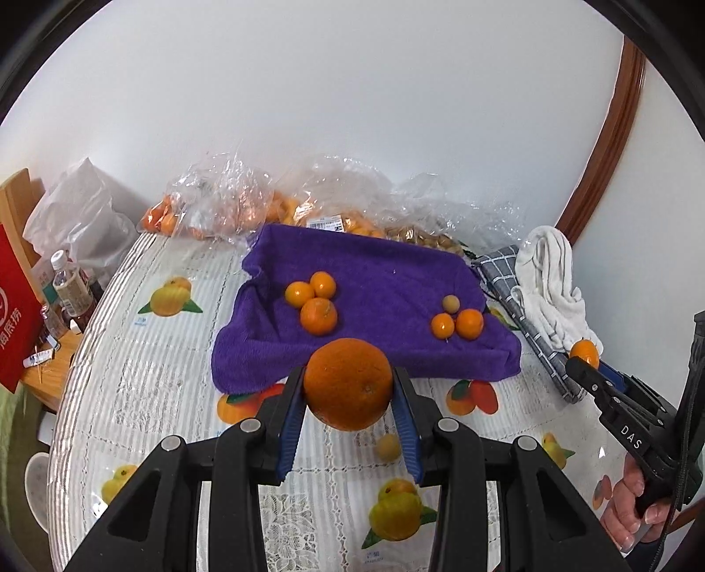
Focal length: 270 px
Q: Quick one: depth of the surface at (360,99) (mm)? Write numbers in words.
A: three hundred fifty-nine millimetres
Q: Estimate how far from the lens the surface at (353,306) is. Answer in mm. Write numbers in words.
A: three hundred forty-four millimetres
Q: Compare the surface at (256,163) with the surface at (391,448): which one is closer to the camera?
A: the surface at (391,448)
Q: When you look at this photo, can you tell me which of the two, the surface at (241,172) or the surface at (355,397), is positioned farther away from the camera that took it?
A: the surface at (241,172)
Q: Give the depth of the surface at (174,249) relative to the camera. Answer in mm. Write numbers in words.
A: three hundred thirty-nine millimetres
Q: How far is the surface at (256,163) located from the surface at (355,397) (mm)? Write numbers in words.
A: four hundred sixty-six millimetres
